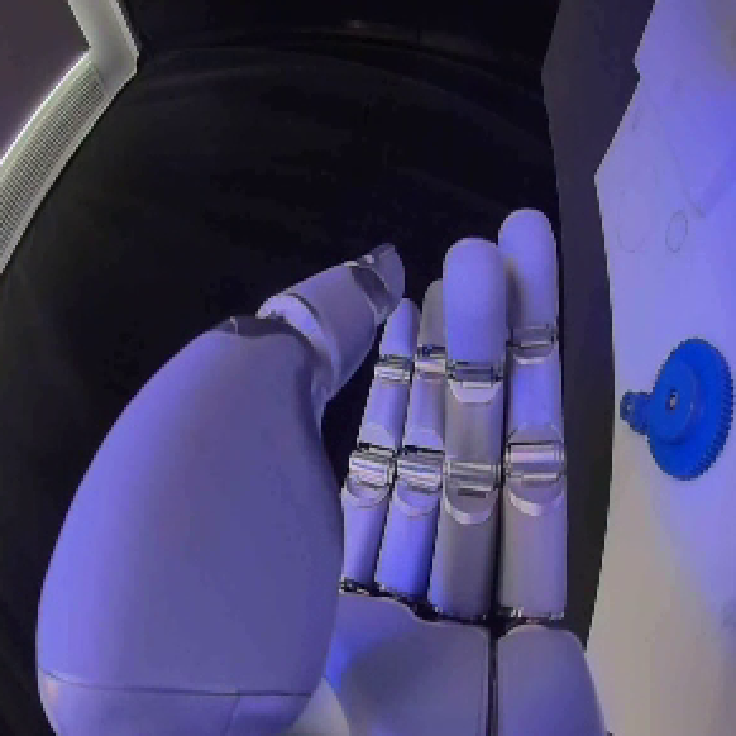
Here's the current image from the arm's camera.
In this image, the depth of the spot at column 107, row 330 is roughly six hundred thirty-nine millimetres.
The range from the camera to the spot at column 147, row 249 is seven hundred eight millimetres.
Of the two, the spot at column 413, row 94 and the spot at column 89, row 408, the farther is the spot at column 413, row 94.
The z-distance from the camera to the spot at column 398, row 223 is seven hundred six millimetres.
Seen from the camera, the spot at column 140, row 264 lies at a depth of six hundred ninety-five millimetres.
The camera depth at the spot at column 514, row 130 is seven hundred ninety-eight millimetres.
